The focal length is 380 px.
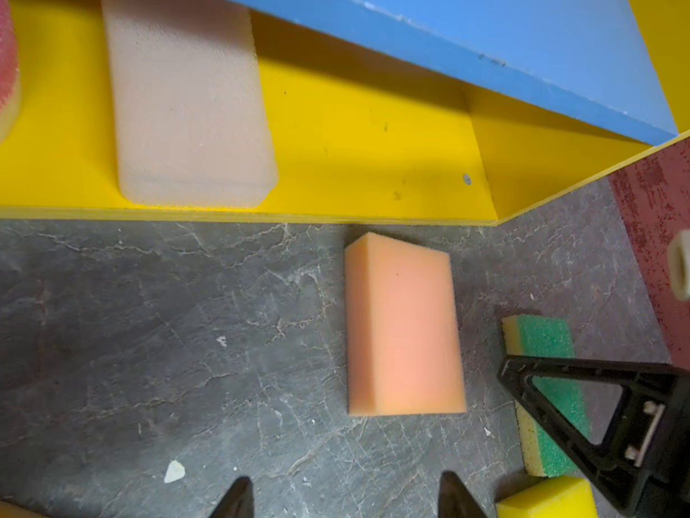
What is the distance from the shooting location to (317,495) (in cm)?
20.1

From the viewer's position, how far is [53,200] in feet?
0.547

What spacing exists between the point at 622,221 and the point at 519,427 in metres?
0.381

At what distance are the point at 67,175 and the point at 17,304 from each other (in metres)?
0.056

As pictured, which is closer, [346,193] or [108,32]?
[108,32]

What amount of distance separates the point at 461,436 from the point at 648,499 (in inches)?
4.70

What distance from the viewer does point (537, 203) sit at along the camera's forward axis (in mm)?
320

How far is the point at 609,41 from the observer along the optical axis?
0.216 m

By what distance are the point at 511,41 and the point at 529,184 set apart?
0.199 metres

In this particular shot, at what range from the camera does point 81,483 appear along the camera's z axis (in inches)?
5.99

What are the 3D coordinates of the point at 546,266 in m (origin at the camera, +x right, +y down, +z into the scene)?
(0.207, 0.008, 0.391)

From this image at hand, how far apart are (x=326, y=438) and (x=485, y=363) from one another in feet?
0.499

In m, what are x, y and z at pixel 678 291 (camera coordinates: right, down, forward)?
(0.177, 0.016, 0.200)

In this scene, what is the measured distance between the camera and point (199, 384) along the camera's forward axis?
0.612 ft

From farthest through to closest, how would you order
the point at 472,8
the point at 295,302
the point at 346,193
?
the point at 346,193
the point at 295,302
the point at 472,8

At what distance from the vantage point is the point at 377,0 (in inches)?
4.22

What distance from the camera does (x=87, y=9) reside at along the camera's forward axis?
199 millimetres

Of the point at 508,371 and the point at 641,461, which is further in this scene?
the point at 508,371

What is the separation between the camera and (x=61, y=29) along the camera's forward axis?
0.190 m

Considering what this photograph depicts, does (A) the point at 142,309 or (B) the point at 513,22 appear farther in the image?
(A) the point at 142,309

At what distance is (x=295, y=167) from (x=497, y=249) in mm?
210

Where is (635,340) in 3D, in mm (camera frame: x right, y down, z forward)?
(350, 93, 453)

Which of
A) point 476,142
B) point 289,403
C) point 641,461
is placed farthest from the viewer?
point 476,142
